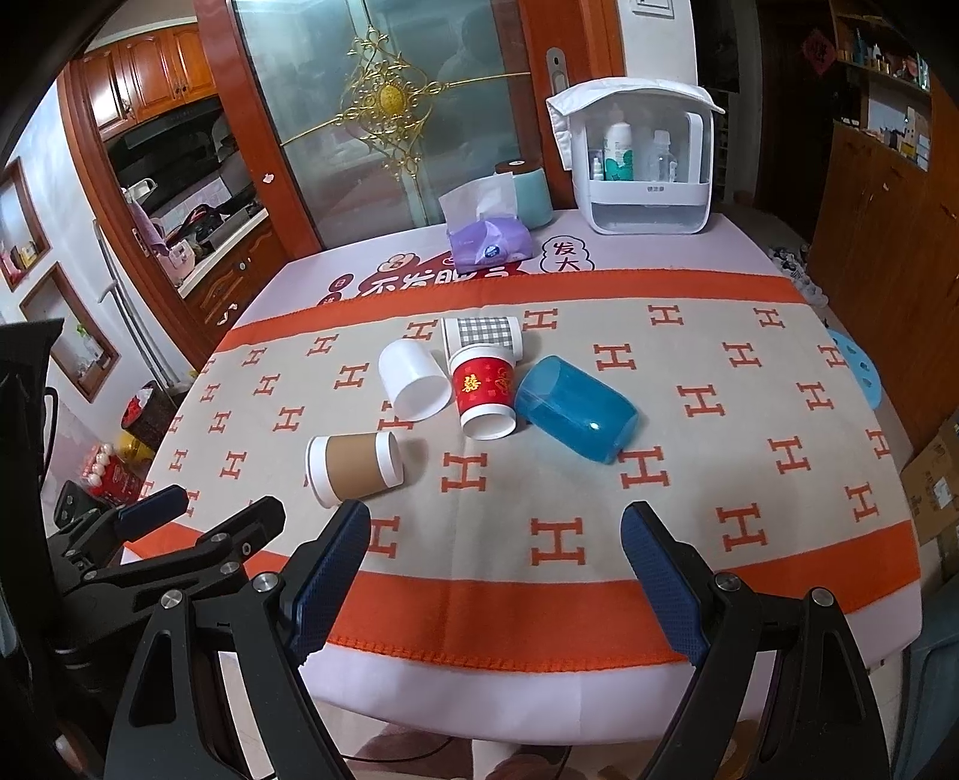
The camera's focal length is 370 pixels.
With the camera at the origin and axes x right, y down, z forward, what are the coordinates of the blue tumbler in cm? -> 5.9, -1.5, 34.6
